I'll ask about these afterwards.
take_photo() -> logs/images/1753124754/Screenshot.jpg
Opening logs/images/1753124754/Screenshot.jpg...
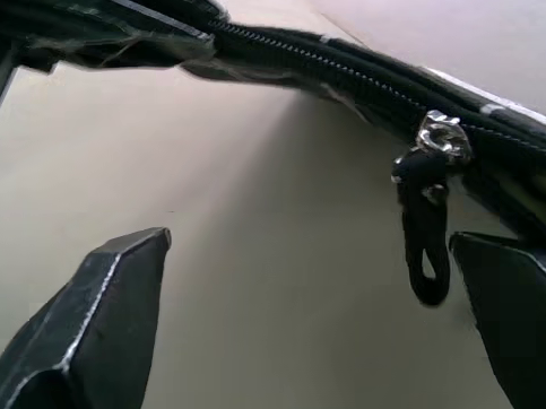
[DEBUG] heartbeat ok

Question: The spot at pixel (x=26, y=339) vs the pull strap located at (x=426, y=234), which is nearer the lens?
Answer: the spot at pixel (x=26, y=339)

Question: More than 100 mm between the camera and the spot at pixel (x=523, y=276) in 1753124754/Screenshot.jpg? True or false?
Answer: false

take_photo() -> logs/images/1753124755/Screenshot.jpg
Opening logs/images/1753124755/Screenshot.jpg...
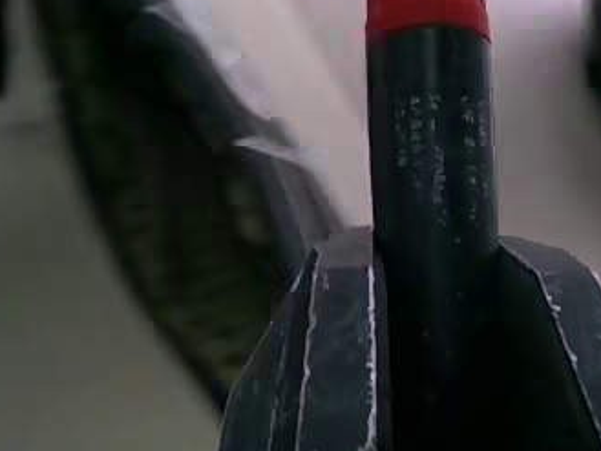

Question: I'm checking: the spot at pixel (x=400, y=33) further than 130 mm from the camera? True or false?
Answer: false

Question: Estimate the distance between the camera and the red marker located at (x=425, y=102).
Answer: approx. 91 mm

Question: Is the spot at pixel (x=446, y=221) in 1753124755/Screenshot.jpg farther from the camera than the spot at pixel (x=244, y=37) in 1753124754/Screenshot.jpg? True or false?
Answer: false

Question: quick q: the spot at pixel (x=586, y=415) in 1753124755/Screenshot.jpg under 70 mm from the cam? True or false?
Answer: true

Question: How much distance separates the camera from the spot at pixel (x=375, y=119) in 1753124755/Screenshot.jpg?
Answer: approx. 96 mm

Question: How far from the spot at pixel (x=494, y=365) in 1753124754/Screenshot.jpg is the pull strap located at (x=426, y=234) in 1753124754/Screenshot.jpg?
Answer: approx. 28 mm

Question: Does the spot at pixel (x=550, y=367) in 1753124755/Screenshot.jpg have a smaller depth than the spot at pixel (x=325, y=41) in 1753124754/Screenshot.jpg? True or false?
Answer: true

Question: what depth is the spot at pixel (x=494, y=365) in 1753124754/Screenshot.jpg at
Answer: approx. 85 mm

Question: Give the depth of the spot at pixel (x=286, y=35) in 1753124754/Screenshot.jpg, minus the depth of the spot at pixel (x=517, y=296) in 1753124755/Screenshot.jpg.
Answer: 40 mm

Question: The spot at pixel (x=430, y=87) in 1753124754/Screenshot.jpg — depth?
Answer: approx. 94 mm

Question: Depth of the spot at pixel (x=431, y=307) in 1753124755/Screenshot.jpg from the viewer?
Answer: approx. 82 mm

